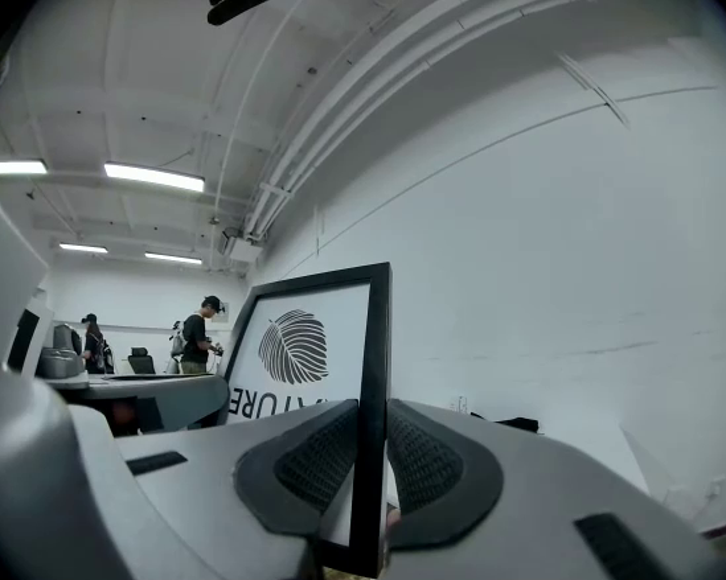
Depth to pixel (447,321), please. 985 millimetres
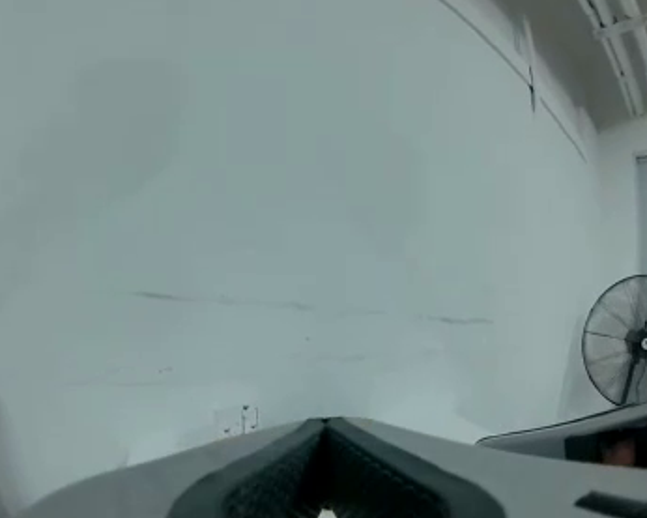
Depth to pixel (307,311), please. 584 millimetres
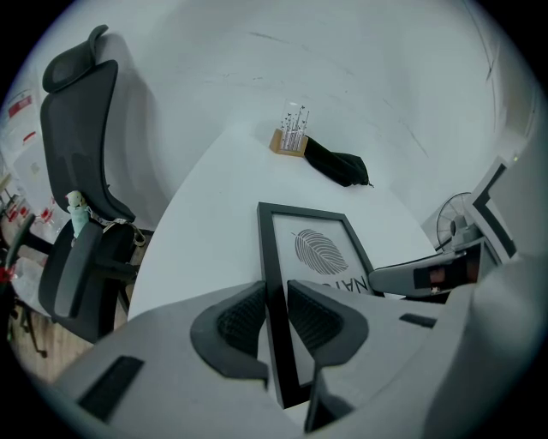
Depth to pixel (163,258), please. 95 millimetres
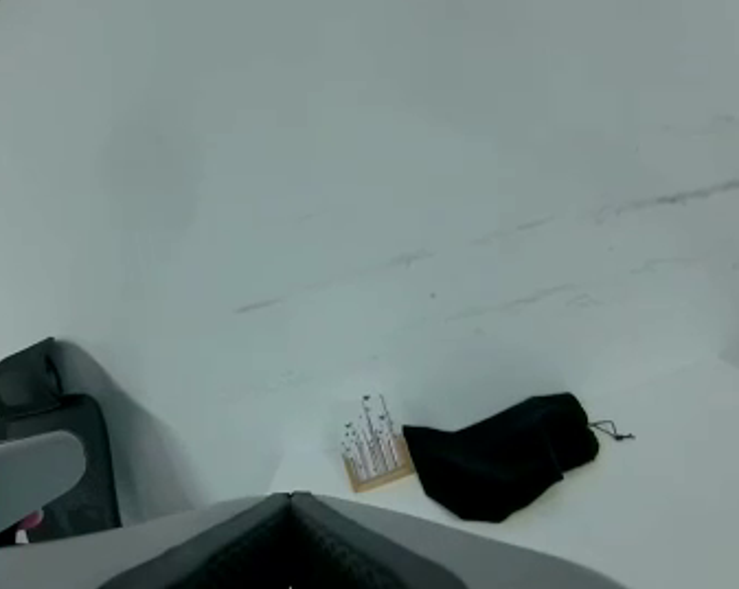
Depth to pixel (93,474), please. 503 millimetres
